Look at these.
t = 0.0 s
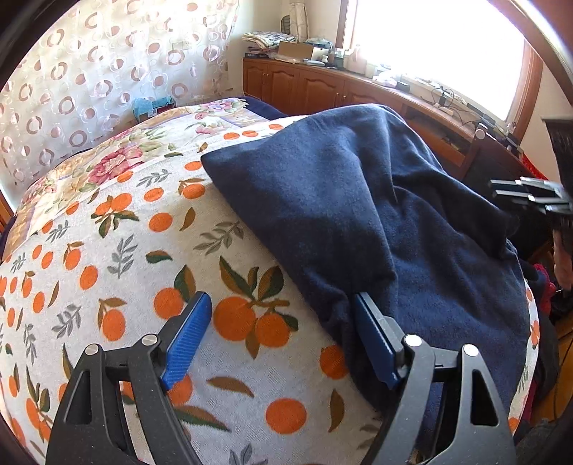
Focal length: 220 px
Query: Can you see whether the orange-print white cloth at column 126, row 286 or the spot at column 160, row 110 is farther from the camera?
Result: The spot at column 160, row 110
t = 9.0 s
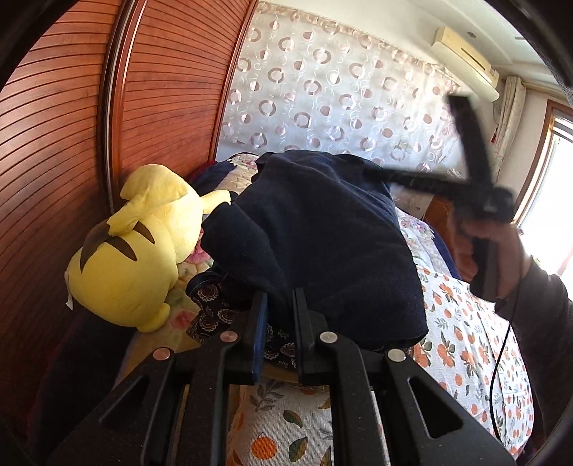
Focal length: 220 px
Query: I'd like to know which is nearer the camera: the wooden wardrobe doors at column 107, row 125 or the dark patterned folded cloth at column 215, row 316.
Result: The dark patterned folded cloth
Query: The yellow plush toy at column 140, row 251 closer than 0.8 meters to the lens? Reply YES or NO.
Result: YES
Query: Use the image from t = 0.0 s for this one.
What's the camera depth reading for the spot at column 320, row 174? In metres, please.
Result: 0.148 meters
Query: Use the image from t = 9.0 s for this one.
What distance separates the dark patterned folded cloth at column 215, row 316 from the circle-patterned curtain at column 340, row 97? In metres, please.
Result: 1.988 meters
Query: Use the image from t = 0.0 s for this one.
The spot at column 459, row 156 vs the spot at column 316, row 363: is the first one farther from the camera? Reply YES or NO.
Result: YES
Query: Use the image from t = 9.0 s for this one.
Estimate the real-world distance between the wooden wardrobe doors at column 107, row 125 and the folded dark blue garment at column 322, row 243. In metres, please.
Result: 0.485 meters
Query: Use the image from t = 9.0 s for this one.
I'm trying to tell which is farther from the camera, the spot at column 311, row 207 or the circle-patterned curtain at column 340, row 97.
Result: The circle-patterned curtain at column 340, row 97
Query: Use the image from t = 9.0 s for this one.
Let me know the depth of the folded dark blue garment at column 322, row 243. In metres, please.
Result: 0.144 meters
